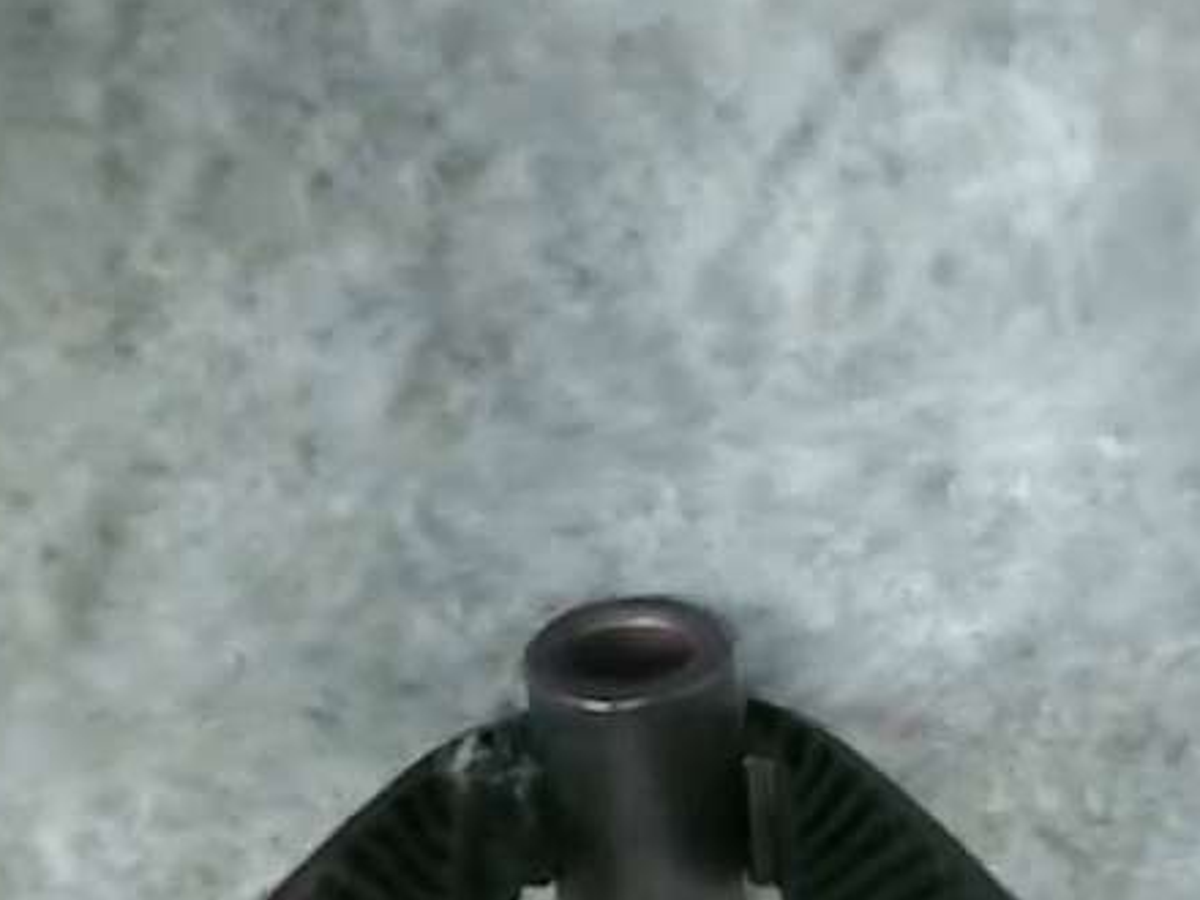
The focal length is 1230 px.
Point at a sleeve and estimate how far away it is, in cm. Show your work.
Pixel: (636, 844)
Edge pixels: (553, 806), (744, 796)
Size in the image = sqrt((744 - 553)^2 + (806 - 796)^2) = 191 px
Actual size ≈ 1.7 cm
Depth = focal length * actual size / size in the image = 1230 * 1.7 / 191 = 10.9 cm
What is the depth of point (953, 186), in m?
0.096
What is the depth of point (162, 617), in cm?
10.8
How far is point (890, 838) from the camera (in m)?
0.103
